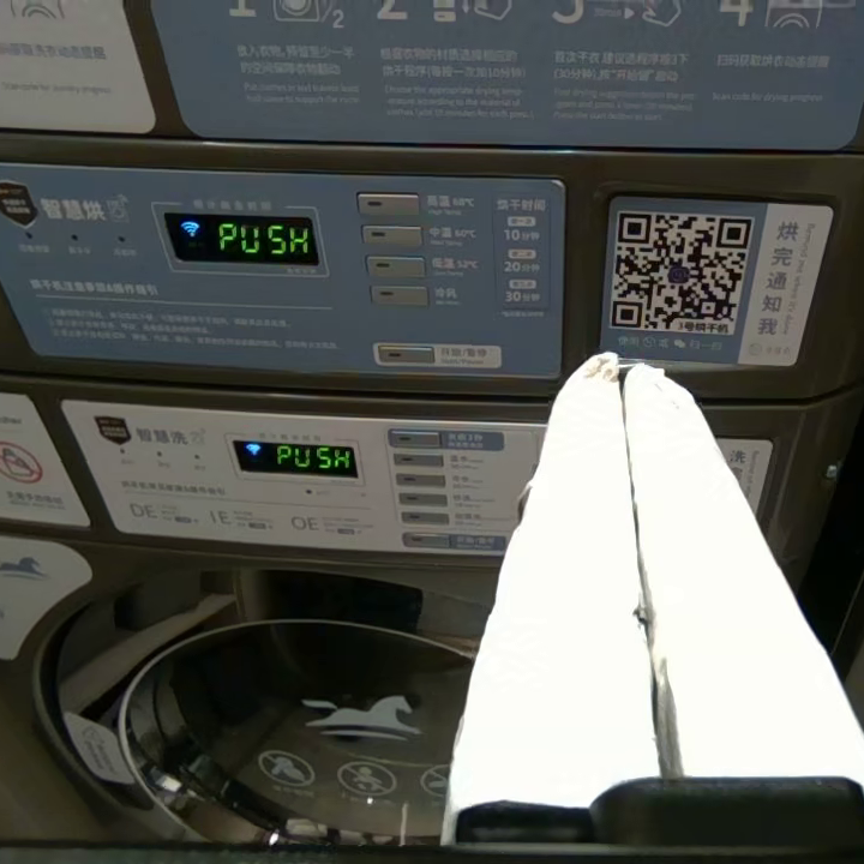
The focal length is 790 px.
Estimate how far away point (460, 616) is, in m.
0.550
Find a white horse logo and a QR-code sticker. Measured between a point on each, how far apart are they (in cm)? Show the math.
White horse logo: pixel (364, 724), depth ≈ 65.8 cm
QR-code sticker: pixel (684, 250), depth ≈ 36.4 cm
Difference in the image plane ≈ 39.3 cm
Depth difference = 65.8 - 36.4 = 29.4 cm
Total distance = √(difference in the image plane² + depth difference²) = √(39.3² + 29.4²) = 49.1 cm
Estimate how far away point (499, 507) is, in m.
0.466
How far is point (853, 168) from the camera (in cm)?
33.9
